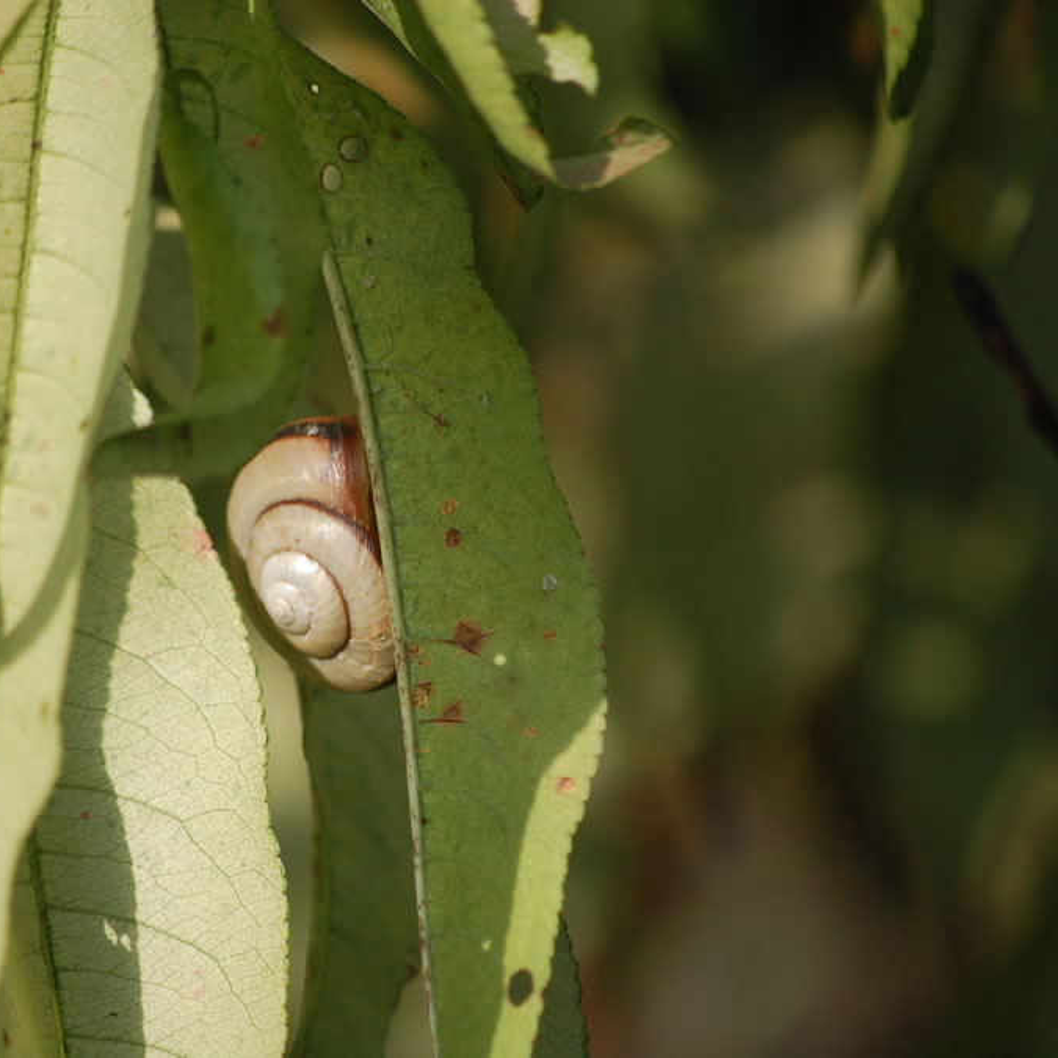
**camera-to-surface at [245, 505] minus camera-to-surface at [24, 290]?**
6.5 cm

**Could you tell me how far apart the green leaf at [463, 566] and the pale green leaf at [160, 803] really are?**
2.4 cm

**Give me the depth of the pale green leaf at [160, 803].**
14.0 cm

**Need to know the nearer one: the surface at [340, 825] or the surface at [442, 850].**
The surface at [442, 850]

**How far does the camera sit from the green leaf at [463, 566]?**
13.4 cm

